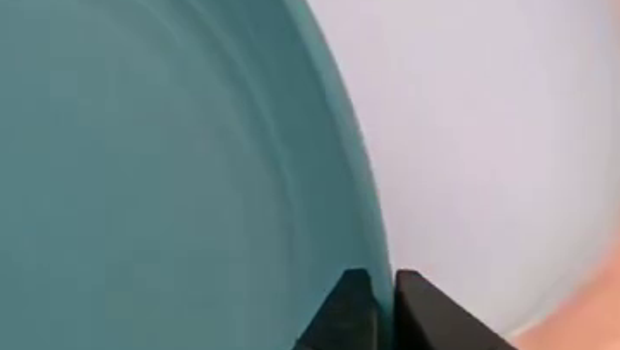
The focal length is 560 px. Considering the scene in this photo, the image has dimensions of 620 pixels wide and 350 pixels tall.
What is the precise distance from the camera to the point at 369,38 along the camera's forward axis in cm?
28.3

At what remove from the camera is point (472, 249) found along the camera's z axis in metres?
0.265

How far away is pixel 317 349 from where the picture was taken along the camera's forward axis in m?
0.071

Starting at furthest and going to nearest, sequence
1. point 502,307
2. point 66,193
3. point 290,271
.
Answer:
point 502,307
point 66,193
point 290,271

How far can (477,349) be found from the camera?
0.071 meters

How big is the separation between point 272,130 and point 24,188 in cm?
7.3

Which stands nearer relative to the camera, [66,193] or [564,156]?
[66,193]

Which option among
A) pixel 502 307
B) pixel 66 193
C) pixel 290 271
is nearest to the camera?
pixel 290 271

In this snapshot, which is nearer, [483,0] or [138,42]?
[138,42]

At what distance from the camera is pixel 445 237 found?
26.6 cm

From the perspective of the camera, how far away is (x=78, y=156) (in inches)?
5.63

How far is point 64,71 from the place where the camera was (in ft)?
0.466

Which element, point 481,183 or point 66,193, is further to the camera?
point 481,183

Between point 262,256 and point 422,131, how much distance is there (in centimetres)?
16.7

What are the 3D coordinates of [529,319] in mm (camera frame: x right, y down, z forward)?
(106, 70, 260)

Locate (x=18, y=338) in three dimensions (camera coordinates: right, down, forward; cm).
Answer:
(-8.3, 4.6, 15.6)

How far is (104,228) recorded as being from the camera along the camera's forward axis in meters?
0.142

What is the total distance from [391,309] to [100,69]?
94mm

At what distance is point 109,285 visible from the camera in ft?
0.469

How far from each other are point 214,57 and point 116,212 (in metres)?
0.046

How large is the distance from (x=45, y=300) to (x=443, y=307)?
115mm

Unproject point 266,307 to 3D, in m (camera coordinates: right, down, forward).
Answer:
(-0.010, 0.031, 0.127)
